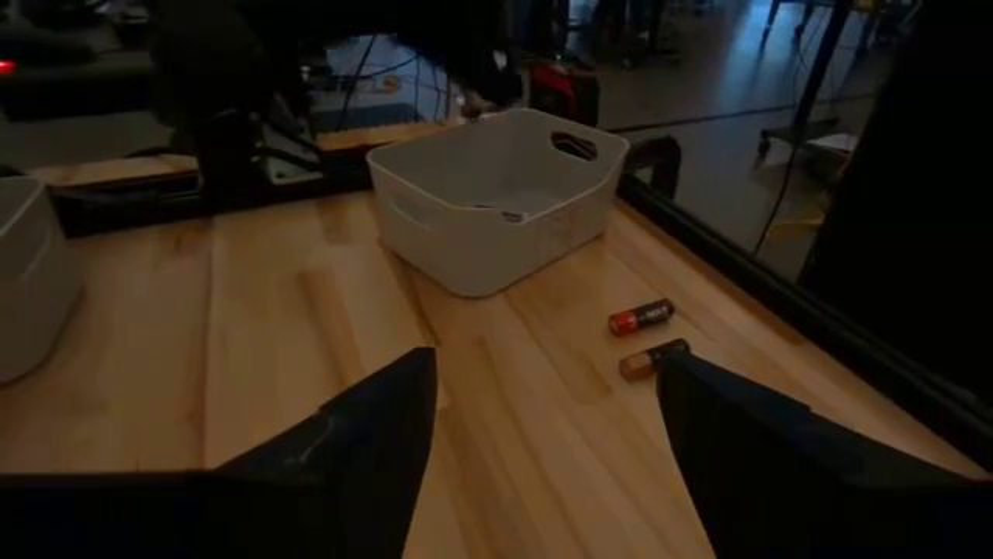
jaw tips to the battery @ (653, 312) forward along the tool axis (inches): 9.1
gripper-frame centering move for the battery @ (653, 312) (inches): right: 3.9 and down: 3.5
